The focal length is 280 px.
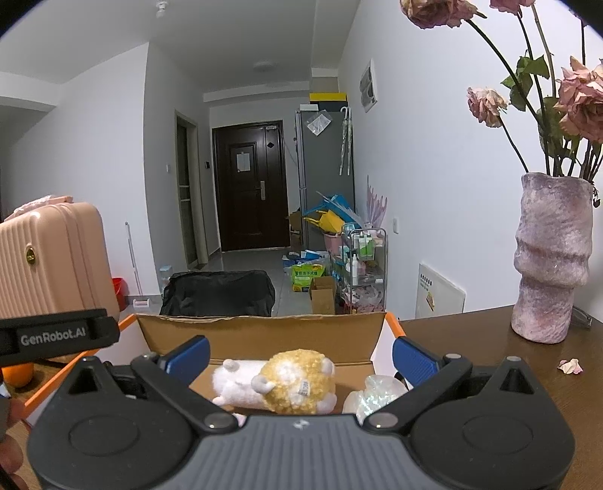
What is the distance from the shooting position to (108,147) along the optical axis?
204.9 cm

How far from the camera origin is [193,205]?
364.0 centimetres

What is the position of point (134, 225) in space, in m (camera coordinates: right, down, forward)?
(-1.590, -0.443, 2.299)

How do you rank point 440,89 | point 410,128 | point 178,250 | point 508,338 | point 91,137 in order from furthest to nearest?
point 178,250, point 91,137, point 410,128, point 440,89, point 508,338

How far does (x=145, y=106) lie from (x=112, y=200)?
0.966 meters

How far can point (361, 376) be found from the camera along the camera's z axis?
30.0cm

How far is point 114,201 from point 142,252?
1.953 feet

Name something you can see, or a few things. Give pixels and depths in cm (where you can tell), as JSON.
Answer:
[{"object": "fallen petal", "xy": [571, 366]}, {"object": "dark wooden desk", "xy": [471, 347], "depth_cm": 32.5}, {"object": "mottled pink vase", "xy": [552, 256]}]

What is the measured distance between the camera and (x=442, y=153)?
3.111 ft

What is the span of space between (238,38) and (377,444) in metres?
3.358

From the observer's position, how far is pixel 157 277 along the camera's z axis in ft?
8.139

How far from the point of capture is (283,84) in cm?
365.3

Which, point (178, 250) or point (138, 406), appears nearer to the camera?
point (138, 406)

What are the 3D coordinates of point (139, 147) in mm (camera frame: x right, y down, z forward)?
(-1506, -1157, 2092)

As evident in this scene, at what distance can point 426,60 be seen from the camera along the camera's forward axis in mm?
859

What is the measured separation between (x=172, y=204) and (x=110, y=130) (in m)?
1.145

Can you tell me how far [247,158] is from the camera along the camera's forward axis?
423.1 cm

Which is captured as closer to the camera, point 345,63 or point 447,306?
point 447,306
